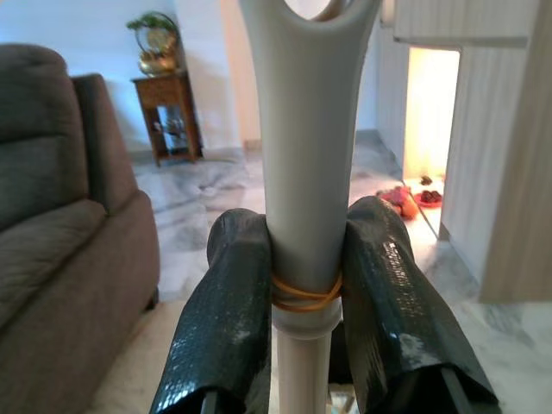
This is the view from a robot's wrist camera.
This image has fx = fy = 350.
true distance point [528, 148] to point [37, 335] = 1435 millimeters
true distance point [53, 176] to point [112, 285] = 335 millimeters
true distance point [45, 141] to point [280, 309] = 1017 millimeters
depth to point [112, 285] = 993 millimeters
